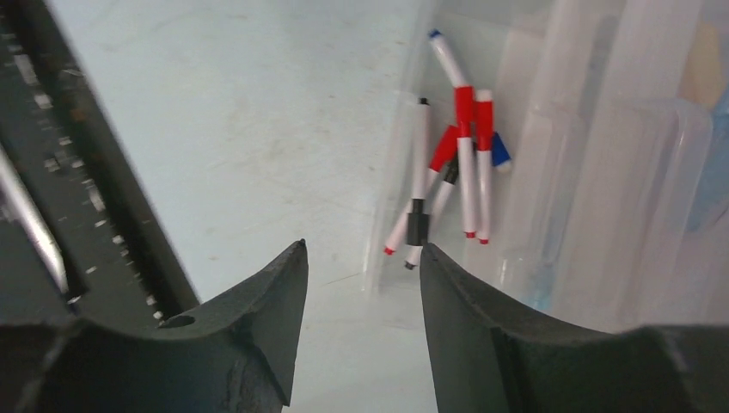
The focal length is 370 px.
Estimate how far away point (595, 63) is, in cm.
19.1
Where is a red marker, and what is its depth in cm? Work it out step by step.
Pixel: (484, 99)
Edges: (484, 89), (484, 243)
Apparent size = 243 − 89 = 154 px
Physical size ≈ 11.2 cm
Depth = focal length × physical size / apparent size = 370 × 11.2 / 154 = 26.9 cm
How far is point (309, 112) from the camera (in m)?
0.275
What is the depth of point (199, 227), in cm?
28.7
